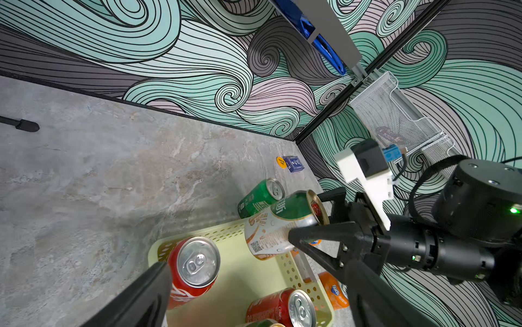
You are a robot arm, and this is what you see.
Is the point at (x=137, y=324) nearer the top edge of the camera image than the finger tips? no
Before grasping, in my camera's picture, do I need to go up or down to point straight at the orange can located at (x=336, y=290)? down
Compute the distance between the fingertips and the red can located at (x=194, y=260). ~6.1 inches
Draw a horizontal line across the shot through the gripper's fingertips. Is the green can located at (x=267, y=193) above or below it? above
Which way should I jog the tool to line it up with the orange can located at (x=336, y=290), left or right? right
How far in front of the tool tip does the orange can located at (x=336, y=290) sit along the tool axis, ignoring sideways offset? ~6.0 inches
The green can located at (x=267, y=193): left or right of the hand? right
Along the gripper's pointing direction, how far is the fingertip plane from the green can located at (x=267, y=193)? ~10.2 inches
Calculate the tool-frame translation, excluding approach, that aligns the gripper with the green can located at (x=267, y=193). 0.8 inches to the right, 5.3 inches down
